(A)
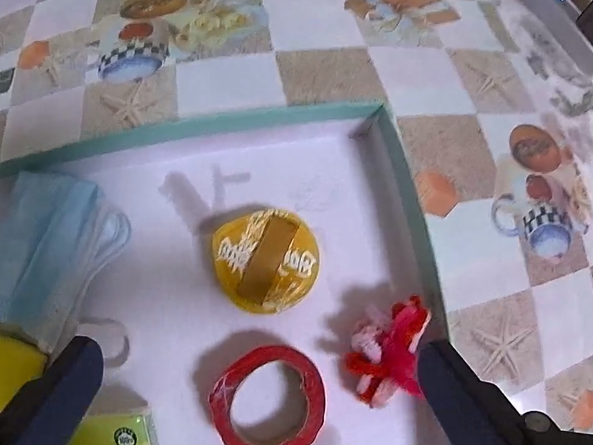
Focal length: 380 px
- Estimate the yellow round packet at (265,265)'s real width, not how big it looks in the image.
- 5.1 cm
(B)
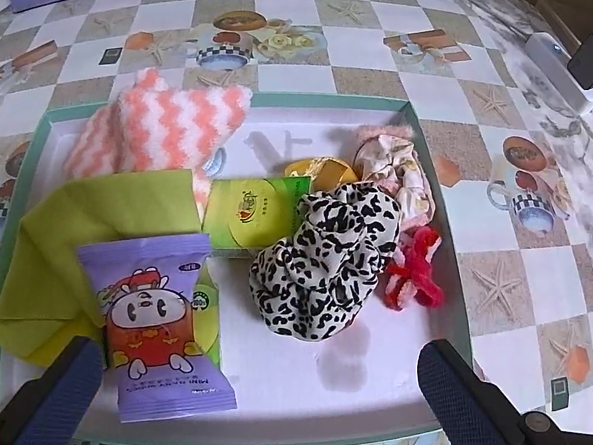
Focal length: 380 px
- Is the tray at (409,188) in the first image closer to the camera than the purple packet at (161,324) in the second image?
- no
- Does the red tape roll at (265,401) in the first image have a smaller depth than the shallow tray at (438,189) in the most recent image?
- yes
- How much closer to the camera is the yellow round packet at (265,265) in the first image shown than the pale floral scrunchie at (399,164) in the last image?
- 5.9 cm
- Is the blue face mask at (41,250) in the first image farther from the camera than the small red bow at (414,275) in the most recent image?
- no
